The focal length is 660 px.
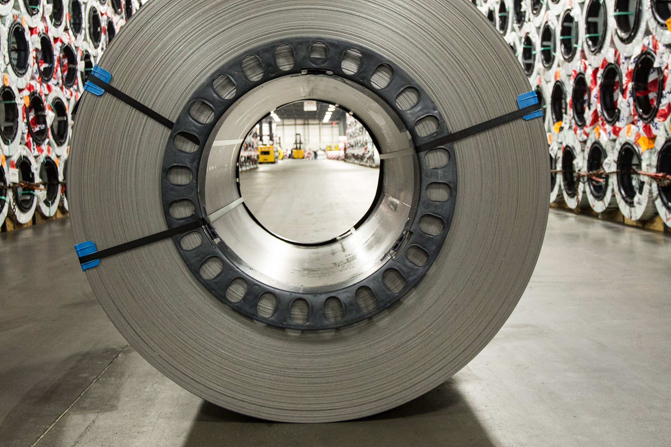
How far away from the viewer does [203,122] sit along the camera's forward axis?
1.77m

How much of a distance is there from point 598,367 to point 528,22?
8.23 meters

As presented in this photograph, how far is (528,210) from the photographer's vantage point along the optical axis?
1.84 meters

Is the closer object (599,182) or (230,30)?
(230,30)

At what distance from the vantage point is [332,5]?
1.78 metres

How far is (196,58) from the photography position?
178 centimetres

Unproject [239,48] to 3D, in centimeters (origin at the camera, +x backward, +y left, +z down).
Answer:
(-179, 27, -49)

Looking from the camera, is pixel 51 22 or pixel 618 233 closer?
pixel 618 233

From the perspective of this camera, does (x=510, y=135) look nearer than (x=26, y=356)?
Yes

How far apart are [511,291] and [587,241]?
14.5 ft

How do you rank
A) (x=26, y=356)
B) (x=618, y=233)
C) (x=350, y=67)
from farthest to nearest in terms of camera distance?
(x=618, y=233)
(x=26, y=356)
(x=350, y=67)

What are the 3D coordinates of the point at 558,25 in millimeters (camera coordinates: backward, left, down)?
(-8562, -2926, -2628)

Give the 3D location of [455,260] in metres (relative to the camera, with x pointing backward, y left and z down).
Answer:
(-1.86, -0.33, 0.10)

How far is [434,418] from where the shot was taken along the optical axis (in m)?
2.02

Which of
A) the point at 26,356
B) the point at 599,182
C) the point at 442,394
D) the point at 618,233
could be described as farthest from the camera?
the point at 599,182

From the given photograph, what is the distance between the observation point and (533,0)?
9.38 m

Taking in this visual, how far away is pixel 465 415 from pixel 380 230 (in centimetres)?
81

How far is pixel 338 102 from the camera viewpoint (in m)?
2.84

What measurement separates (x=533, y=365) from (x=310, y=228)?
13.7 ft

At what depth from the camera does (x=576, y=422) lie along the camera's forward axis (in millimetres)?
2015

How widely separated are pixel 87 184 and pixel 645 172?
18.9ft

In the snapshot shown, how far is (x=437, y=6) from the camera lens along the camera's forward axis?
1.78m

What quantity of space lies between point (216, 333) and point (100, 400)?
2.01 feet
